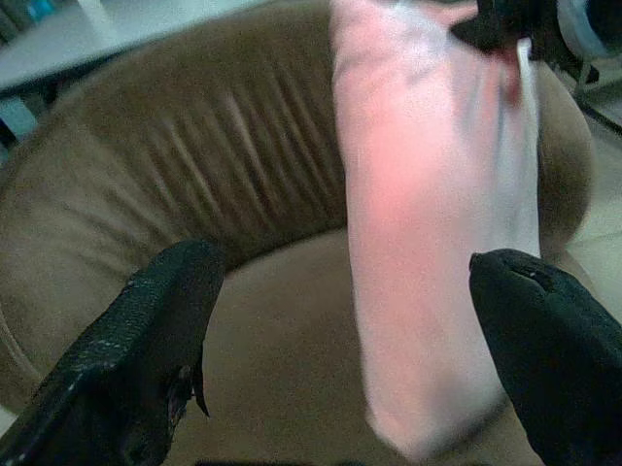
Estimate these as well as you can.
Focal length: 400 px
**Along the viewing direction, how far away is the surface at <521, 381>, in cm? Round it. Spell it out.**
eight centimetres

**How far back from the lens is the surface at <414, 379>, in cm? Round it. Spell it out.**
thirty-three centimetres

**Report the depth value at the surface at <108, 26>. [cm] Round it. Spell it out.**
eighty-nine centimetres

**What is the distance between the camera and the surface at <189, 63>, in cm? Round it. Spell it out.**
sixty-one centimetres

**Not the pixel distance, the real one: how far is the surface at <521, 381> from the surface at <207, 174>, in cm? Round it. Spell it out.**
sixty-one centimetres

**Please report the distance between the lens and the surface at <482, 135>. [cm] Round it. Spell it out.**
thirty-one centimetres

**Relative to the camera, is the surface at <207, 174> nearer than the surface at <367, 169>? Write 1 for yes and 0 for no.**
0

**How long would a straight line from the surface at <108, 26> to the surface at <414, 379> be, in cm? Round it. Spell it out.**
ninety-eight centimetres

